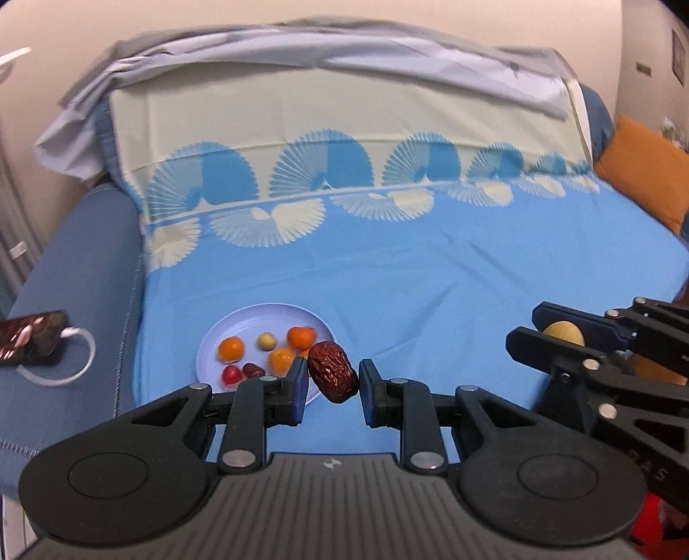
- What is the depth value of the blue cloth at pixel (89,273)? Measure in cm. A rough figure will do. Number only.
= 38
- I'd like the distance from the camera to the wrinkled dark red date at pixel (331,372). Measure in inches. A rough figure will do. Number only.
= 5
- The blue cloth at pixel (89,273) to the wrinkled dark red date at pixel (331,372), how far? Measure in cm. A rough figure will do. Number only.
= 45
